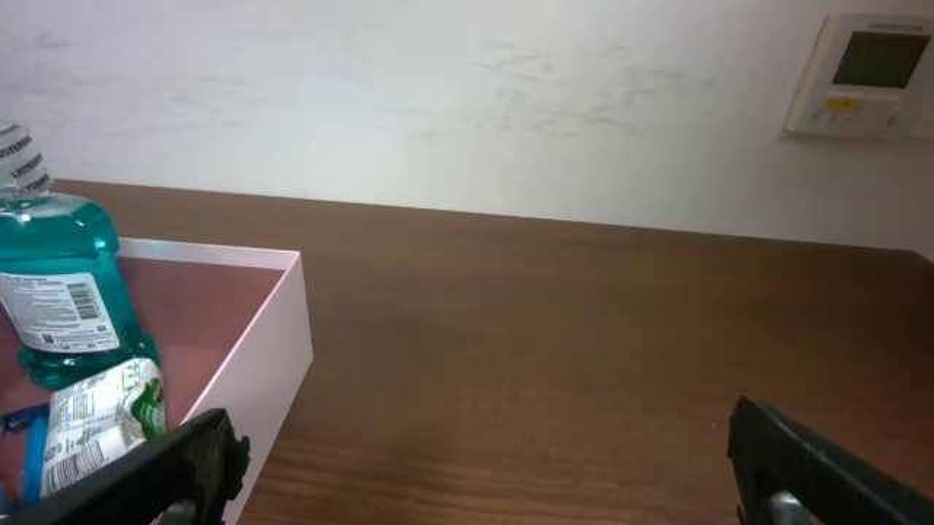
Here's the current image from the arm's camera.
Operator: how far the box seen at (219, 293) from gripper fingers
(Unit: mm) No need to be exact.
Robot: 294mm
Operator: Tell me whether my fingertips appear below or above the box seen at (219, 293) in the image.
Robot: below
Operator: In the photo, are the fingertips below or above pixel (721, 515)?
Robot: above
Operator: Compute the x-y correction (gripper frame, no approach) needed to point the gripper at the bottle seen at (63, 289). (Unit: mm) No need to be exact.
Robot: 231mm to the left / 56mm down
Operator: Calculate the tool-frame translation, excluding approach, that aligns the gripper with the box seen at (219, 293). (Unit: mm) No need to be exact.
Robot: 173mm to the left / 88mm down
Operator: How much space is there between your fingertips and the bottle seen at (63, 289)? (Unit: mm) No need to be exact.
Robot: 289mm
